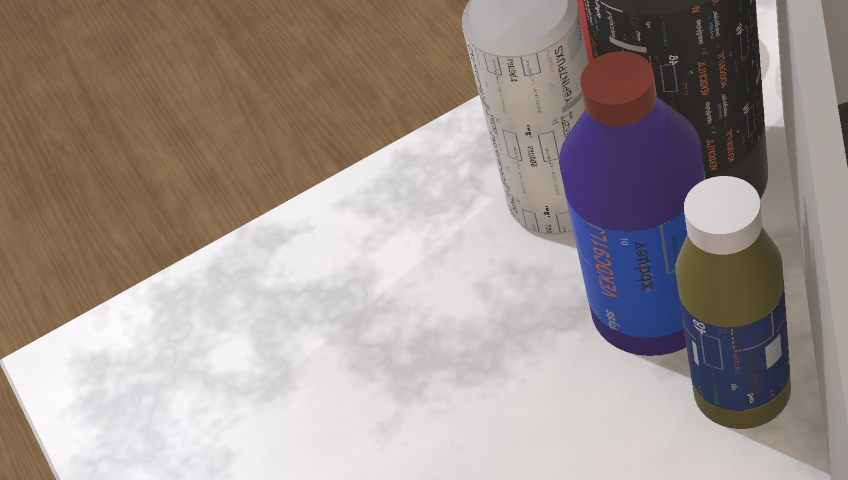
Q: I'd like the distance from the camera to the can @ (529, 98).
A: The distance from the camera to the can @ (529, 98) comes out to 78.3 cm.
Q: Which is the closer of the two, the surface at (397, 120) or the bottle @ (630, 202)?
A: Of the surface at (397, 120) and the bottle @ (630, 202), the one in front from the camera's view is the bottle @ (630, 202).
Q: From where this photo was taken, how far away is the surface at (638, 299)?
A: In camera coordinates, the surface at (638, 299) has a depth of 77.3 cm.
